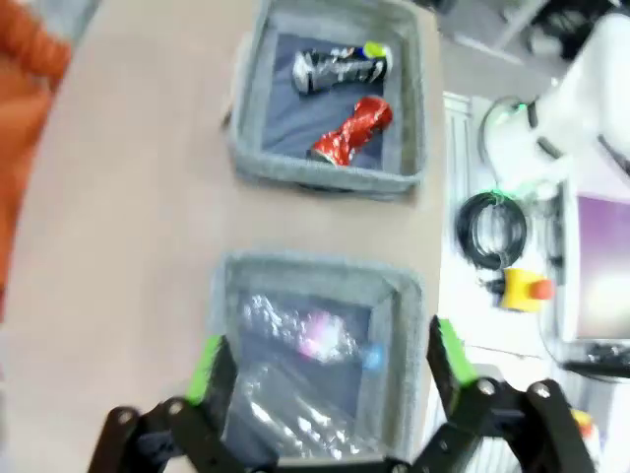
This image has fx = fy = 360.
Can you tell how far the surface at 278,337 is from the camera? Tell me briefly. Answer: Somewhere near 40.9 centimetres.
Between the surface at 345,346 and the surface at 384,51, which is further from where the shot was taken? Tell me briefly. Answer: Looks like the surface at 384,51.
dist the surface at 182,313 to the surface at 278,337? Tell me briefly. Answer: Approximately 11.7 centimetres.
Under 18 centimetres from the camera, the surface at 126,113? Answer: No
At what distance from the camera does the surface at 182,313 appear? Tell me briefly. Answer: Estimated at 40.0 centimetres.
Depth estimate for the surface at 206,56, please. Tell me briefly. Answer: Close to 46.3 centimetres.
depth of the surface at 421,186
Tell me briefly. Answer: The camera is 48.3 centimetres from the surface at 421,186.
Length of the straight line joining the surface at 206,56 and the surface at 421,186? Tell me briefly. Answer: Just about 36.8 centimetres.
